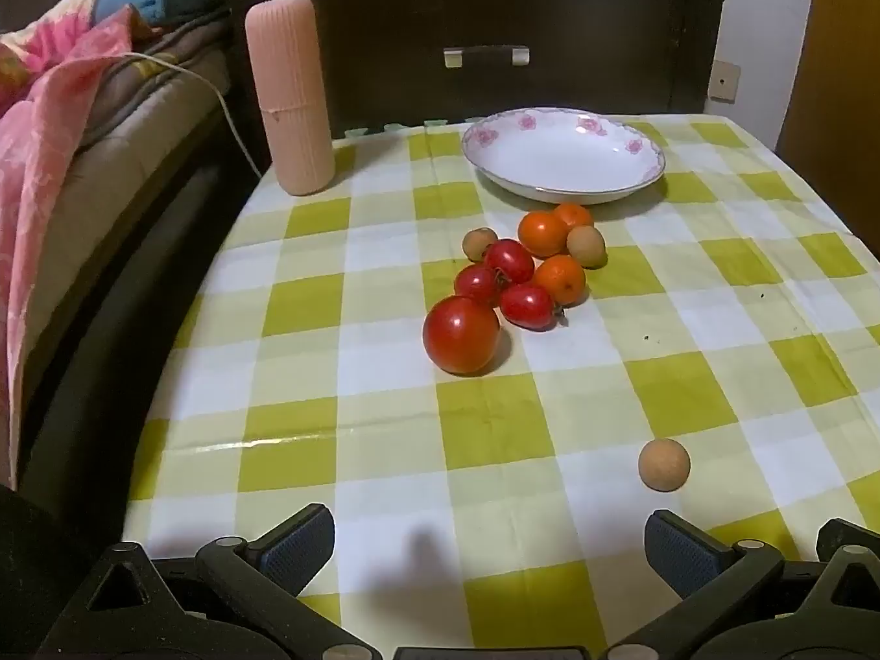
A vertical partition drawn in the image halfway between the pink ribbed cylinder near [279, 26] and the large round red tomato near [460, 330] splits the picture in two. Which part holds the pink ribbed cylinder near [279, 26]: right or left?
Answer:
left
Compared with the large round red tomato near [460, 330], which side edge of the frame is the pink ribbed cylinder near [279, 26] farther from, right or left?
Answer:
right
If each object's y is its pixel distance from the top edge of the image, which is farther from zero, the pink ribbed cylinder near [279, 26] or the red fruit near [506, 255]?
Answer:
the red fruit
